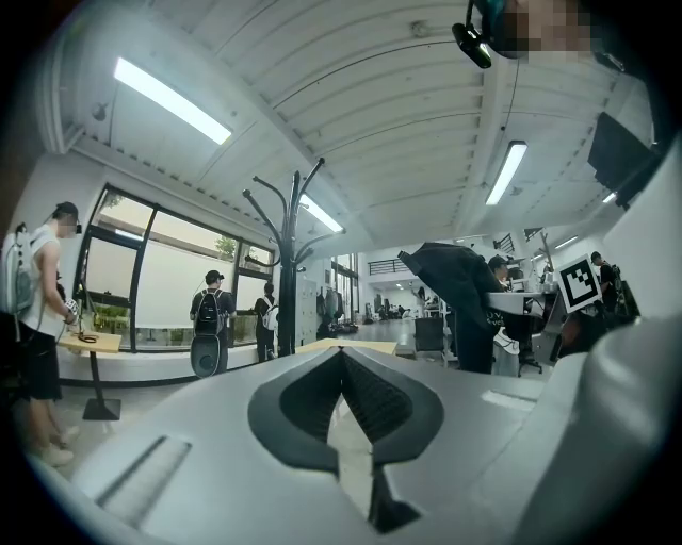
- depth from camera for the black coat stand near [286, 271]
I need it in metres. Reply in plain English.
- Seen from the camera, the black coat stand near [286, 271] lies at a depth of 0.49m.
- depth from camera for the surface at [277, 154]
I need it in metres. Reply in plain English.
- Seen from the camera, the surface at [277, 154] lies at a depth of 1.58m.
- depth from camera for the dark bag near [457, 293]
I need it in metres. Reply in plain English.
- Seen from the camera, the dark bag near [457, 293] lies at a depth of 0.22m.
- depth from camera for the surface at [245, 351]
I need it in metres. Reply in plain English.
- Seen from the camera, the surface at [245, 351] lies at a depth of 2.63m.
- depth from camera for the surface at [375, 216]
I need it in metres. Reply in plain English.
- Seen from the camera, the surface at [375, 216] lies at a depth of 2.99m.
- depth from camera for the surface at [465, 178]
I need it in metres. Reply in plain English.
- Seen from the camera, the surface at [465, 178] lies at a depth of 1.79m.
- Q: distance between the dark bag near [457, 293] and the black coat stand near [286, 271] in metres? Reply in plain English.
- The dark bag near [457, 293] and the black coat stand near [286, 271] are 0.45m apart.
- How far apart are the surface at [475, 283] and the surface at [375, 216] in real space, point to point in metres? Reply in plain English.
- The estimated distance from the surface at [375, 216] to the surface at [475, 283] is 3.00m.
